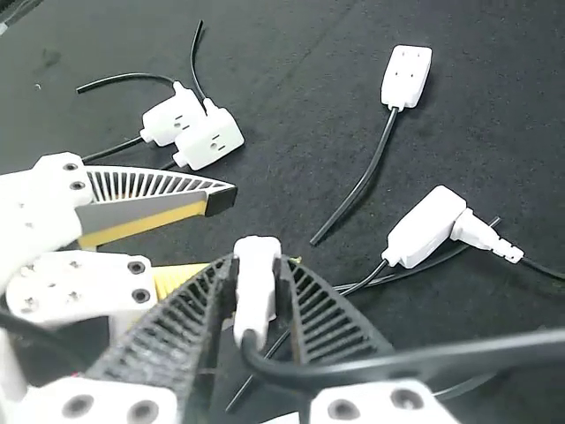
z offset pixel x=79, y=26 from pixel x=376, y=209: 18 cm
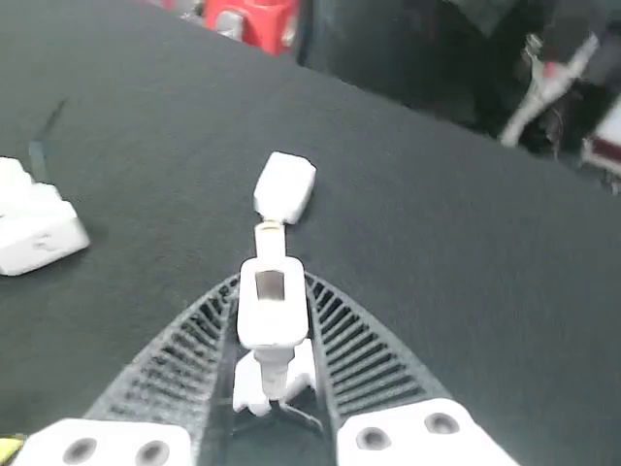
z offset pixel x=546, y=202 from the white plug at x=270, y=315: 24 cm
